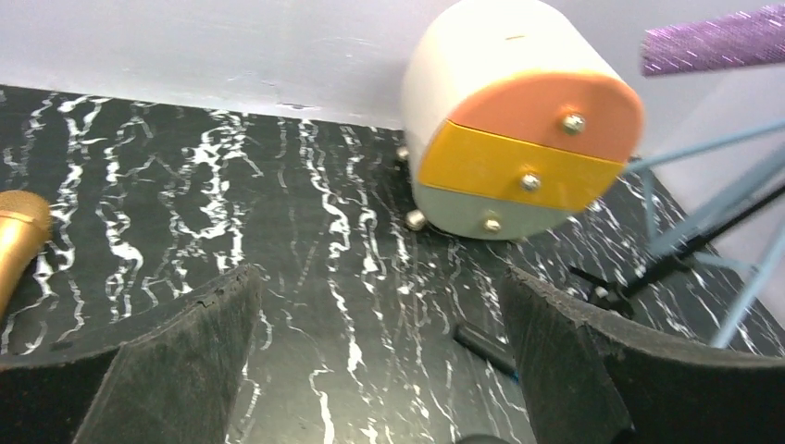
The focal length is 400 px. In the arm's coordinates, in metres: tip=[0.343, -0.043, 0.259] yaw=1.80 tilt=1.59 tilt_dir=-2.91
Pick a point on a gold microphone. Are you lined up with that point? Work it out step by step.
Gold microphone: pixel (25, 217)
Where the gripper would land if lowered straight down: (285, 435)
Gap right in the picture: about -0.241 m
Gap up in the picture: about 0.136 m
Picture right, in the arm's axes = (cos(yaw), sin(yaw)) = (cos(1.80), sin(1.80)) = (-0.227, 0.974)
Picture up, in the arm's axes = (-sin(yaw), cos(yaw)) = (-0.974, -0.227)
Move = gap right * picture right + gap up * picture up = -0.241 * (-0.227, 0.974) + 0.136 * (-0.974, -0.227) = (-0.078, -0.266) m
New position = tip + move = (0.343, -0.043) + (-0.078, -0.266) = (0.265, -0.309) m
Distance to move = sqrt((-0.078)^2 + (-0.266)^2) = 0.277 m
Lined up (within 0.02 m)? 0.277 >= 0.02, so no
